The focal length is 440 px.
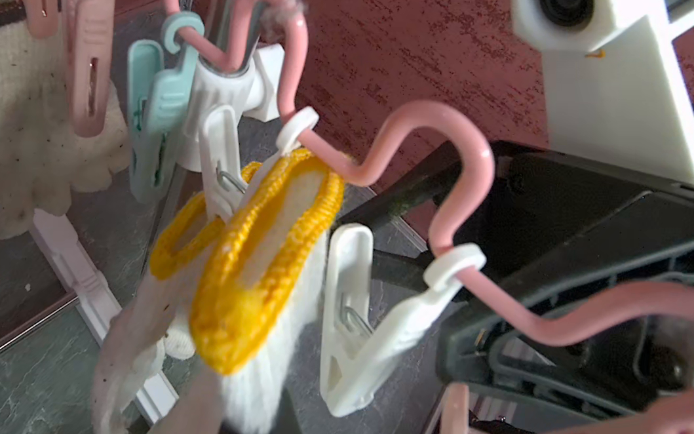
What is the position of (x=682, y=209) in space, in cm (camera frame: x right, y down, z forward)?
(8.8, -0.4, 14.1)

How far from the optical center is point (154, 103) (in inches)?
5.33

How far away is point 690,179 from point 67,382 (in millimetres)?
500

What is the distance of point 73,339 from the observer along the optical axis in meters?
0.442

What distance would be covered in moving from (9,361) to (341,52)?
578mm

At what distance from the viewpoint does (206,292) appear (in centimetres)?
7.7

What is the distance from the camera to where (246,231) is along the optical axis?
0.087 metres

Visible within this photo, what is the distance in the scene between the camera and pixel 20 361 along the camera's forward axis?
1.347 feet

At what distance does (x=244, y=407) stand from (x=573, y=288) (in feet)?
0.308

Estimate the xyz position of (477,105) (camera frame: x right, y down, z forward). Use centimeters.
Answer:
(17.1, -14.5, 63.7)

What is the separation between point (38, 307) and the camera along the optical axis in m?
0.437

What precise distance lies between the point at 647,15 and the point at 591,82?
0.029m

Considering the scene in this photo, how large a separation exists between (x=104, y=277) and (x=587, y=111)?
0.488 metres

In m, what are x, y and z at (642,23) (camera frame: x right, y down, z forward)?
(0.087, -0.055, 0.147)

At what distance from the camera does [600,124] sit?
0.177m

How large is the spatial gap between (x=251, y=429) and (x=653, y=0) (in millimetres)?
154

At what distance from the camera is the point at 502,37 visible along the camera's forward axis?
0.571 metres

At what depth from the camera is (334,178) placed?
0.335 ft
